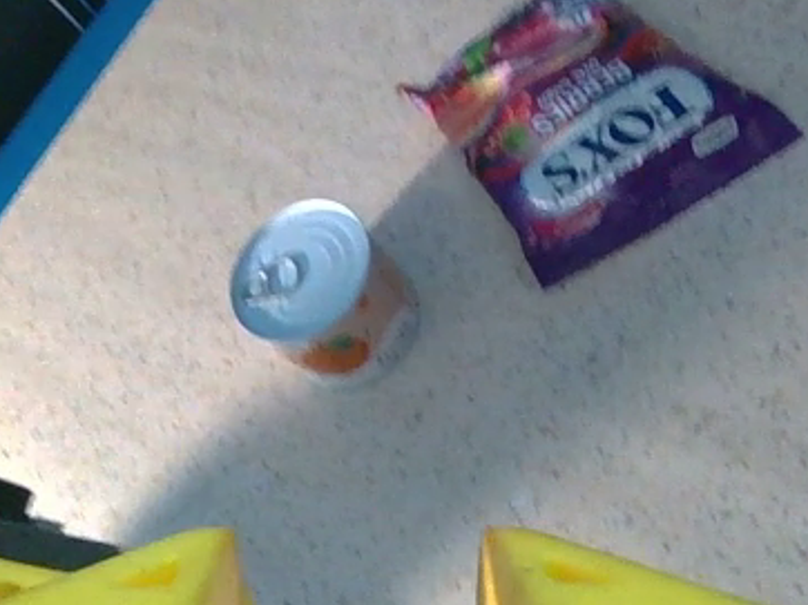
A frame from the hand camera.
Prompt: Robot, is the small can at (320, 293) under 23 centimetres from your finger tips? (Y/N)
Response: N

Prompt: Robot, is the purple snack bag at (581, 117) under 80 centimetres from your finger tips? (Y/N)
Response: Y

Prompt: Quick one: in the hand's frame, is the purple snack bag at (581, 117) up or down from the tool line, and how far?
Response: 5.6 centimetres down

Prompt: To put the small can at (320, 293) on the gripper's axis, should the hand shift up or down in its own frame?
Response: down

